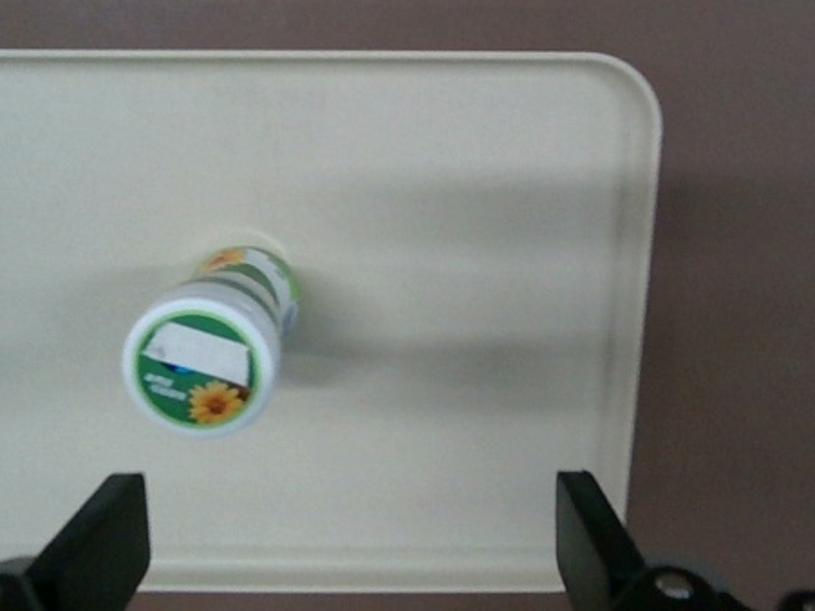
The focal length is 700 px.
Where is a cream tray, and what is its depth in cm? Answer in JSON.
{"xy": [447, 149], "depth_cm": 31.5}
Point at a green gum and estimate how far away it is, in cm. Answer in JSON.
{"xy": [206, 362], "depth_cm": 24.6}
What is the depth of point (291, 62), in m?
0.306
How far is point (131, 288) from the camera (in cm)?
32.9
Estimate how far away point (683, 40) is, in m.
0.307
